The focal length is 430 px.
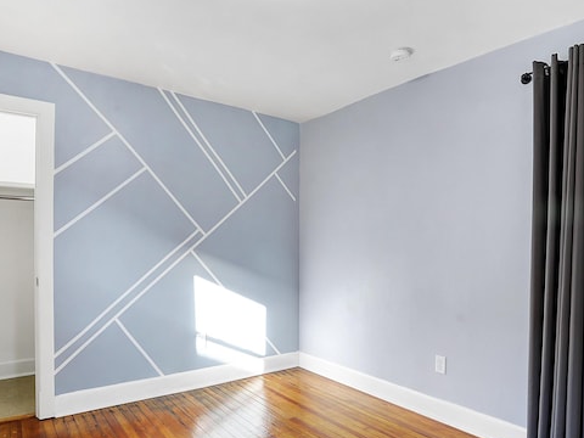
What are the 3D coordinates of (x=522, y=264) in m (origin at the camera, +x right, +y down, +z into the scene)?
(1.41, 0.28, 2.69)

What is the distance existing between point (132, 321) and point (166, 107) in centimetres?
178

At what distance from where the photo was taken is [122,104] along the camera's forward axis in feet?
11.2

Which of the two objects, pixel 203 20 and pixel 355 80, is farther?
pixel 355 80

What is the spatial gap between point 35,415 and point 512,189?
357cm

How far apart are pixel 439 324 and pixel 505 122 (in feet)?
4.74

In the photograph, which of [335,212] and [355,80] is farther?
[335,212]

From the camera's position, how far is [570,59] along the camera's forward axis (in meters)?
2.40

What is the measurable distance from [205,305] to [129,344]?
2.30 feet

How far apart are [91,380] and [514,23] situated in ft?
12.0

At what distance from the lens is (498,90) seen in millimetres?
2868

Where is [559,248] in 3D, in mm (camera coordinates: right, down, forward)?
(1459, 164, 2413)

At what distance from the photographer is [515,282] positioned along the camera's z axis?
273 cm

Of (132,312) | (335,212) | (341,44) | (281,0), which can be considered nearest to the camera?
(281,0)

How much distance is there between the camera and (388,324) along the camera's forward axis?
11.6 ft

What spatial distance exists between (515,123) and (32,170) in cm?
393

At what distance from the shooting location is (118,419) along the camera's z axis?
302cm

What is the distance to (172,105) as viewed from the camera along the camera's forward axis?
12.1ft

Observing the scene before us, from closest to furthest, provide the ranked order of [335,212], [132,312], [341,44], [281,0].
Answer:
[281,0] → [341,44] → [132,312] → [335,212]

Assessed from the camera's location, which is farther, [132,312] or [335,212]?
[335,212]

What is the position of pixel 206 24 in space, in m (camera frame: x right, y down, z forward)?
(-0.50, -1.14, 2.55)

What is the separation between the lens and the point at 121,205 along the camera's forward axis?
132 inches

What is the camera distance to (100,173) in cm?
328
